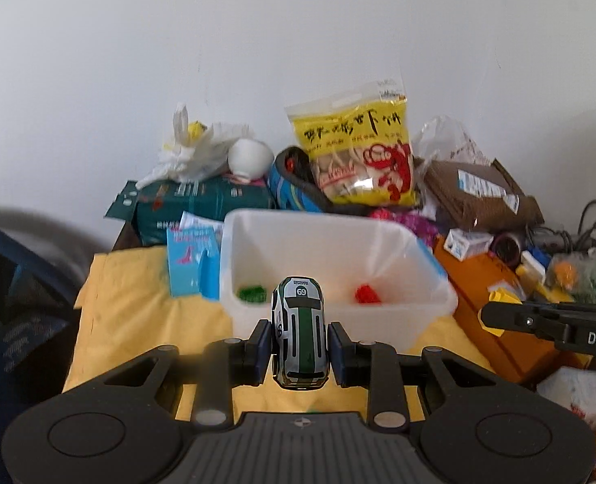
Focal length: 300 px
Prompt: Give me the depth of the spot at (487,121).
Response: 72.3 cm.

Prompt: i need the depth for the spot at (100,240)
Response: 71.3 cm.

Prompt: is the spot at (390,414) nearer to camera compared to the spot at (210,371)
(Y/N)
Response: Y.

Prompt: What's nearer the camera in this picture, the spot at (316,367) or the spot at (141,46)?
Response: The spot at (316,367).

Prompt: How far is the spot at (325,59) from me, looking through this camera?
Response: 59.4 cm.

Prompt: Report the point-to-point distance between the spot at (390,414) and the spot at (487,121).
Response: 95.0 cm.

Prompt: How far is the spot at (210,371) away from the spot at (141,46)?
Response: 69.1 cm.

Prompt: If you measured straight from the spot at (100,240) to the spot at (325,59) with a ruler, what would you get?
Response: 74.2 cm.

